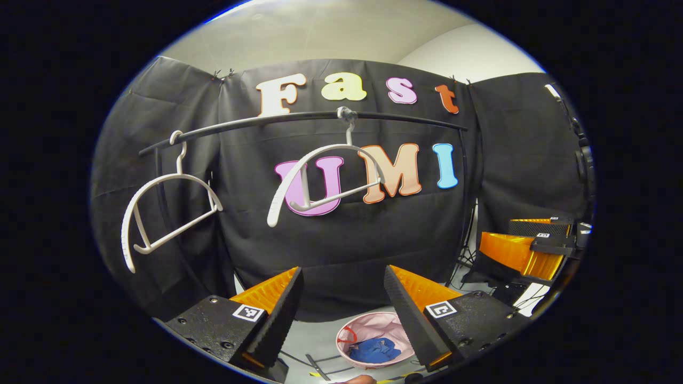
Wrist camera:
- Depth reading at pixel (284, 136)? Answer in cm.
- 52.3 cm, roughly.
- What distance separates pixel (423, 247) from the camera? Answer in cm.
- 63.2 cm from the camera.
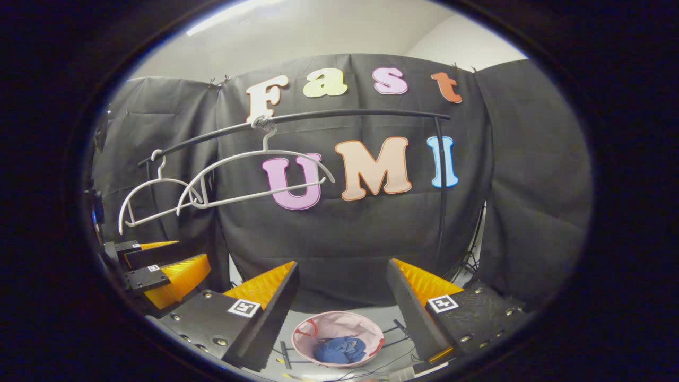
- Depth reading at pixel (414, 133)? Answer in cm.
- 74.3 cm, roughly.
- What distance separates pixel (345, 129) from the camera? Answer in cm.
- 75.2 cm from the camera.
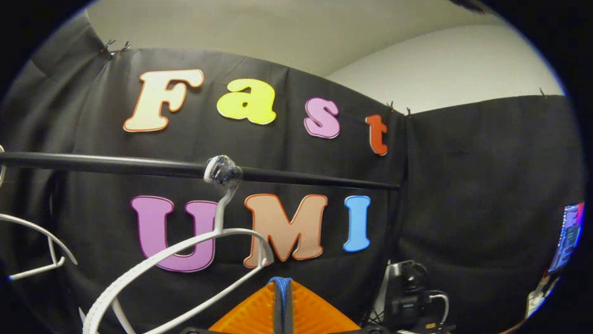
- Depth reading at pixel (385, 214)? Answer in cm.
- 93.6 cm, roughly.
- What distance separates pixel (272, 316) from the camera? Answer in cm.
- 7.8 cm from the camera.
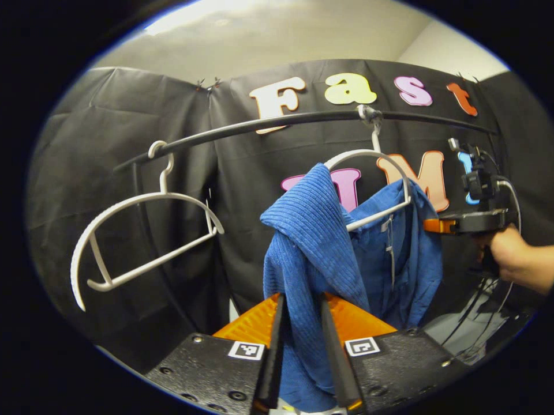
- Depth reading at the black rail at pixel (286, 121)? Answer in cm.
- 21.9 cm, roughly.
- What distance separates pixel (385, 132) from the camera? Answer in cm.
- 57.1 cm from the camera.
